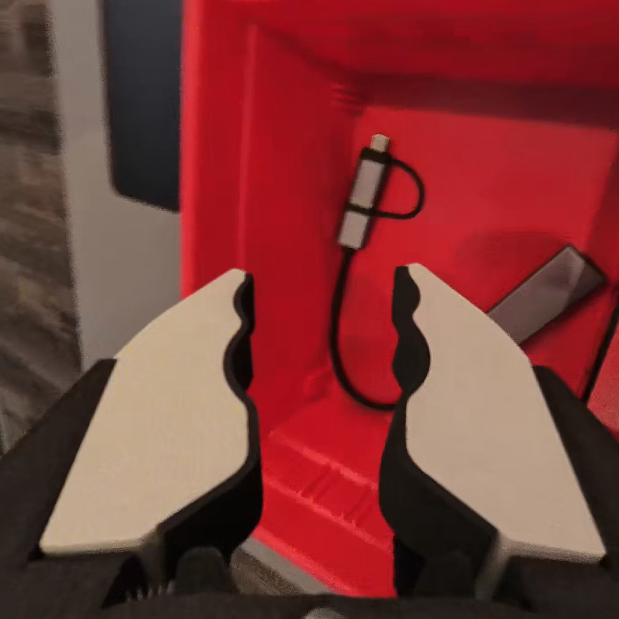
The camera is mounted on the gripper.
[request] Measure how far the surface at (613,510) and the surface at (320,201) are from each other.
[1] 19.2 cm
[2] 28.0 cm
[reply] [1] 19.2 cm
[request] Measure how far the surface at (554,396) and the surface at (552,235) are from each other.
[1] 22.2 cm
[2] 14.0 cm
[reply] [2] 14.0 cm
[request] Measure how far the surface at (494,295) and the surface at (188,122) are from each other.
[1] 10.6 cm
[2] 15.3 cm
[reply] [2] 15.3 cm
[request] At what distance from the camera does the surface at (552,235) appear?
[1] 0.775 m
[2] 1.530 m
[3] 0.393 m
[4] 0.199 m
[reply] [4] 0.199 m
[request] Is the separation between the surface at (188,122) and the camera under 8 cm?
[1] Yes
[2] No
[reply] [2] No
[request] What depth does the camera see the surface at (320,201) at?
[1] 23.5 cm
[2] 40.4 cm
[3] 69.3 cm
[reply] [1] 23.5 cm
